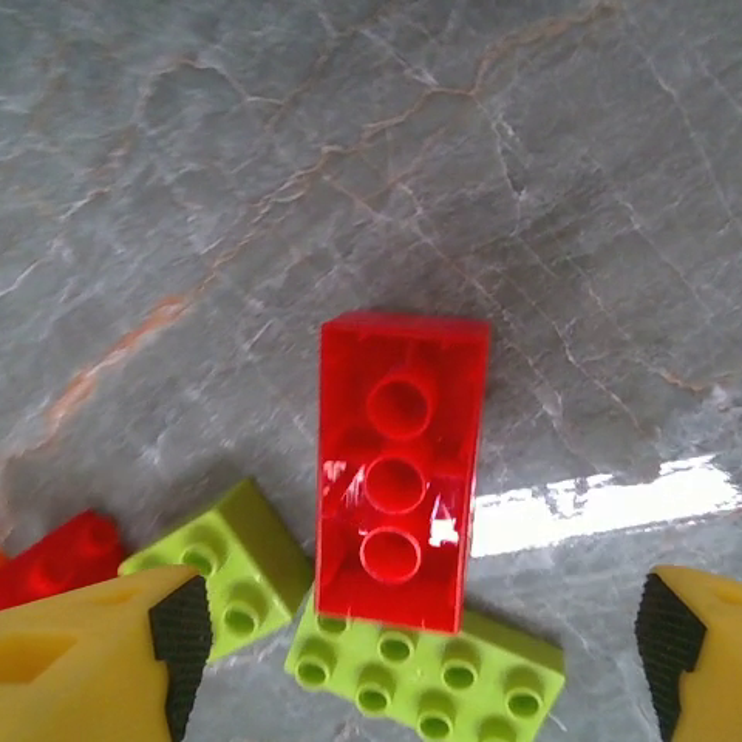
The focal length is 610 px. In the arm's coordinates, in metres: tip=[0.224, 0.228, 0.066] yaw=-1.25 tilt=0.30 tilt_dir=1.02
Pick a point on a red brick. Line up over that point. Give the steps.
Red brick: at (399, 464)
Going straight down, the gripper lands at: (451, 508)
Offset right in the image ≈ -0.011 m
Offset up in the image ≈ 0.009 m
Image right, in the arm's axes = (cos(yaw), sin(yaw)) = (cos(-1.25), sin(-1.25)) = (0.315, -0.949)
Image up, in the arm's axes = (-sin(yaw), cos(yaw)) = (0.949, 0.315)
Move = offset right × image right + offset up × image up = -0.011 × (0.315, -0.949) + 0.009 × (0.949, 0.315) = (0.005, 0.013) m
Goal = tip + move = (0.224, 0.228) + (0.005, 0.013) = (0.229, 0.241) m
Length of the move = √(0.005² + 0.013²) = 0.014 m
Lined up before the move (within 0.02 m)? 0.014 < 0.02, so yes
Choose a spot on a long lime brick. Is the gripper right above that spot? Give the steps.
Long lime brick: at (427, 680)
Going straight down, the gripper lands at: (451, 508)
Offset right in the image ≈ -0.008 m
Offset up in the image ≈ -0.051 m
Image right, in the arm's axes = (cos(yaw), sin(yaw)) = (cos(-1.25), sin(-1.25)) = (0.315, -0.949)
Image up, in the arm's axes = (-sin(yaw), cos(yaw)) = (0.949, 0.315)
Move = offset right × image right + offset up × image up = -0.008 × (0.315, -0.949) + (-0.051) × (0.949, 0.315) = (-0.051, -0.008) m
Goal = tip + move = (0.224, 0.228) + (-0.051, -0.008) = (0.173, 0.220) m
Length of the move = √((-0.051)² + (-0.008)²) = 0.052 m
Lined up (within 0.02 m)? 0.052 ≥ 0.02, so no
